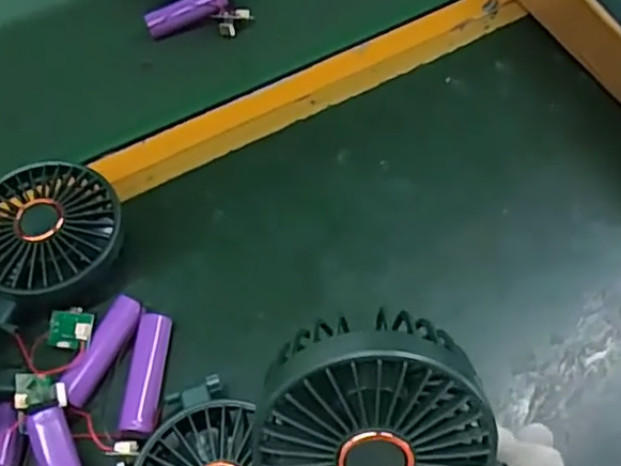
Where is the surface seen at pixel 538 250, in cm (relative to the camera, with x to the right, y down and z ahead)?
(14.5, 1.1, 42.4)

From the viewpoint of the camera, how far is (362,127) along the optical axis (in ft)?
1.54

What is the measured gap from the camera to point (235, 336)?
0.39 meters

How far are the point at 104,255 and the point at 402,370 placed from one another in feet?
0.65

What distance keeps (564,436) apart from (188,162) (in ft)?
0.94

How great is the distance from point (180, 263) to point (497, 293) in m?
0.20

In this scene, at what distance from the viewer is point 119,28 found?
525 millimetres

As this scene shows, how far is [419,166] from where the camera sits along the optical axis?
17.91 inches

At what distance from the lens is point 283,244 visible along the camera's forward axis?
424 mm

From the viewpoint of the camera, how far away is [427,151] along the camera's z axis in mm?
461

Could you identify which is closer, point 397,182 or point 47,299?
point 47,299

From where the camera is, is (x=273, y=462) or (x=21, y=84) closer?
(x=273, y=462)

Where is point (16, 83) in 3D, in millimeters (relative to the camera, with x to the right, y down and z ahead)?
(-220, -112, 499)

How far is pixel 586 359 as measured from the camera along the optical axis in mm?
383

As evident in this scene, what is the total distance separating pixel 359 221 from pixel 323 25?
19.1cm

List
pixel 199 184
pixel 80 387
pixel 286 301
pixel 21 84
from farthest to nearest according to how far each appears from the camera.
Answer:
pixel 21 84 > pixel 199 184 > pixel 286 301 > pixel 80 387

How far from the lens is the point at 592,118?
0.47 metres

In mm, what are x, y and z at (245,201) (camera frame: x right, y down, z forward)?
(-43, -21, 441)

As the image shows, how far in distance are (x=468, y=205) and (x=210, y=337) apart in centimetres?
18.8

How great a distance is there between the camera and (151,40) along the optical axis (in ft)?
1.72

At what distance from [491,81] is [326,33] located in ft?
0.45

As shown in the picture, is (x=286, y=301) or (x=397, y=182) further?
(x=397, y=182)

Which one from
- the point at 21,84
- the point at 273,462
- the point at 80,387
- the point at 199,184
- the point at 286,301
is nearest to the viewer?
the point at 273,462
